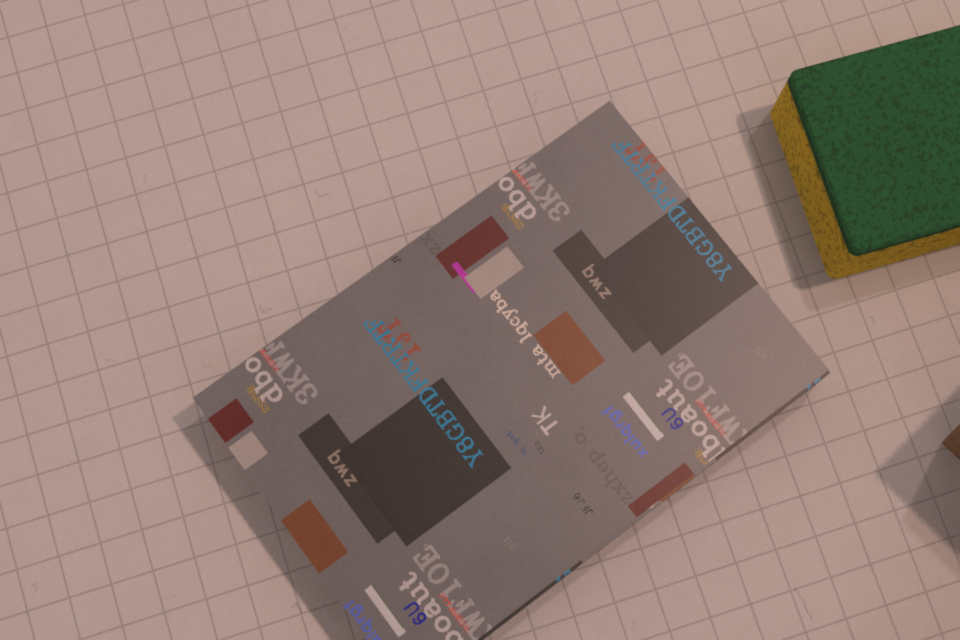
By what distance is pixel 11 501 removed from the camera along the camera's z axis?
1.735 ft

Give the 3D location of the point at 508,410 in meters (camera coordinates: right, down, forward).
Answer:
(0.010, 0.031, 0.514)

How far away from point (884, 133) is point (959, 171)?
0.028 m

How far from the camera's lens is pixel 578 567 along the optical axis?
20.71 inches

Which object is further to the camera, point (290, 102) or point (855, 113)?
point (290, 102)

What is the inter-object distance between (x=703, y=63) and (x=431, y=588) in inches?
8.69

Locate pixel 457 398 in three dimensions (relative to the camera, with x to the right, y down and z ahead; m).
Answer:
(-0.008, 0.027, 0.515)

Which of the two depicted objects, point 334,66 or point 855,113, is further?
point 334,66

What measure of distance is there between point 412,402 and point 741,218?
5.56 inches

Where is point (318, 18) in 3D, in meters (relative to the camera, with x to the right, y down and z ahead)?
(-0.061, -0.113, 0.572)

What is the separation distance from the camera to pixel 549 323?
1.711ft

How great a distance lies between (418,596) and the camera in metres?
0.500

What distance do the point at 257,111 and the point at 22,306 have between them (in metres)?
0.110

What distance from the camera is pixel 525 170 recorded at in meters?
0.534

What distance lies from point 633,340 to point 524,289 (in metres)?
0.041

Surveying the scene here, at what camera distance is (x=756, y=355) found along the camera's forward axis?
1.706ft

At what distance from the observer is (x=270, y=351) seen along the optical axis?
0.518 metres

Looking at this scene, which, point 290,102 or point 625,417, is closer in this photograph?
point 625,417

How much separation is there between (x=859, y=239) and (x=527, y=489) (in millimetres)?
141

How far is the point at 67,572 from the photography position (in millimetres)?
523

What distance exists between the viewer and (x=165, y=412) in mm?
537
